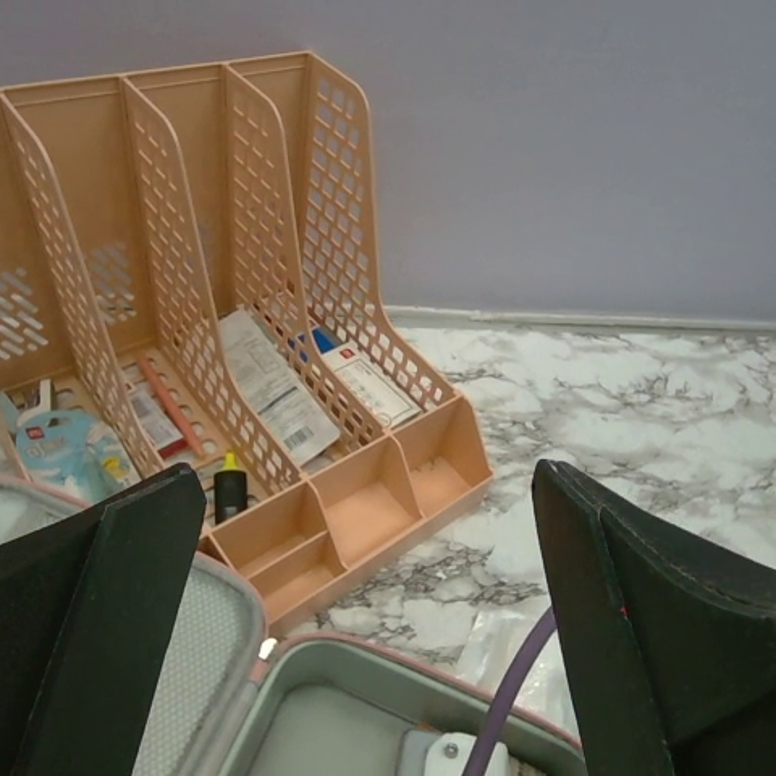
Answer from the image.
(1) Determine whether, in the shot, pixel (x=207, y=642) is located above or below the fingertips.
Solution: Below.
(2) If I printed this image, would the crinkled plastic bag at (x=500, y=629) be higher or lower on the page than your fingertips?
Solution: Lower.
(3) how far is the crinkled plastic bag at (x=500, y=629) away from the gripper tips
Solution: 41cm.
